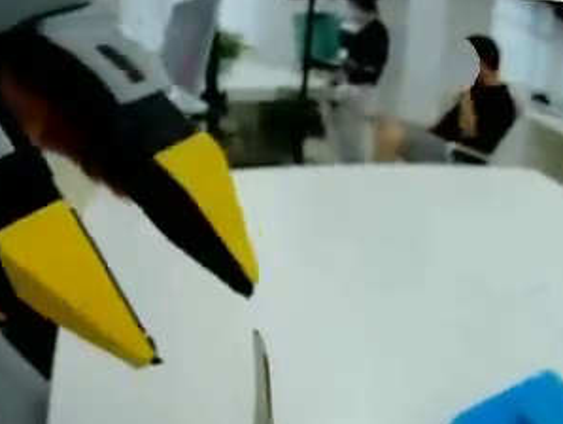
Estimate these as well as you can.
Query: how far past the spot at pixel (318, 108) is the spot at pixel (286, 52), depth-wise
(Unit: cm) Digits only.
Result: 154.0
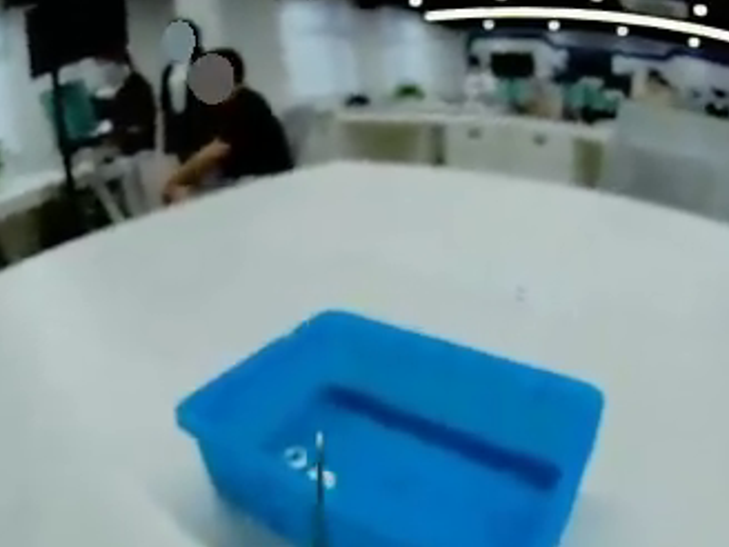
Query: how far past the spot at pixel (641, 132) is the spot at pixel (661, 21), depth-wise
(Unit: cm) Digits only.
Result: 224.3
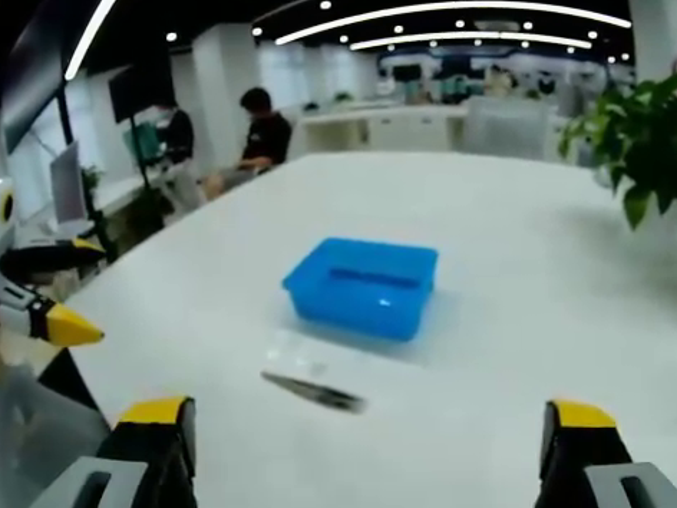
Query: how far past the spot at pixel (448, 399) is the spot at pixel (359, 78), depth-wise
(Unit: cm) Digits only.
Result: 456.3
